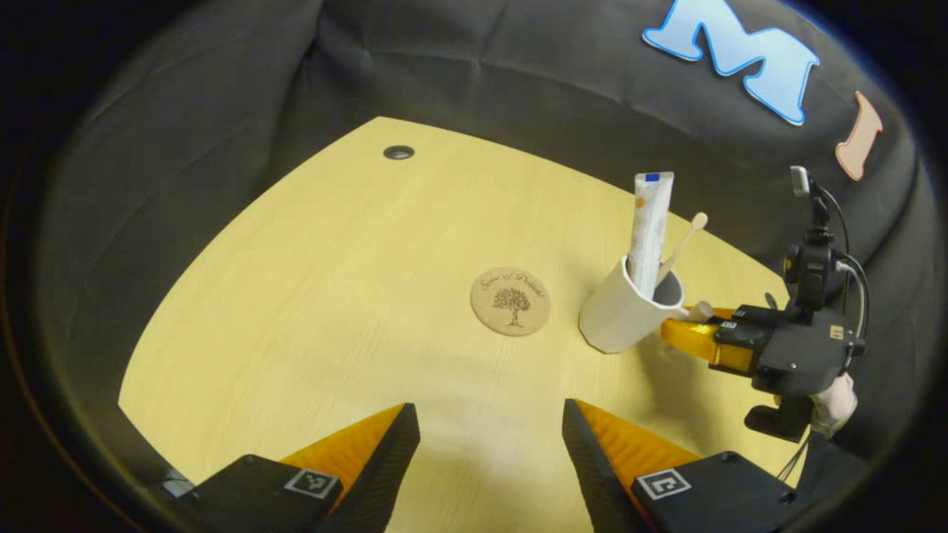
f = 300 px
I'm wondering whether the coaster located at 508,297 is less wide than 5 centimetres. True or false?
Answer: False.
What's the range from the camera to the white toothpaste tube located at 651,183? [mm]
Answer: 225 millimetres.
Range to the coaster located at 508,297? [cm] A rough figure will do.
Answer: 35 centimetres.
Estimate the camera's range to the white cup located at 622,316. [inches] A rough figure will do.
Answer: 11 inches.
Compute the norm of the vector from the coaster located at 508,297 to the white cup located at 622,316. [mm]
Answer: 133 millimetres.
